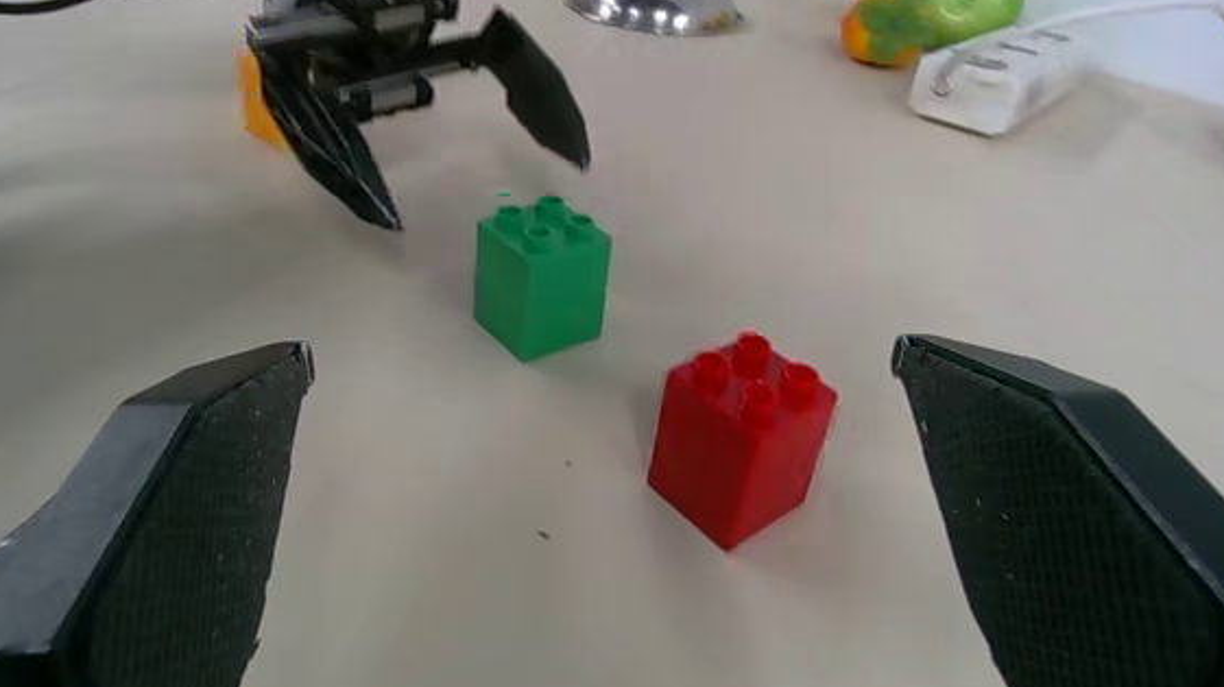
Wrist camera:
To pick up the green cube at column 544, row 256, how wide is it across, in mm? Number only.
44
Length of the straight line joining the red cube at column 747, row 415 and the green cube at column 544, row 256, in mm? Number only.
88
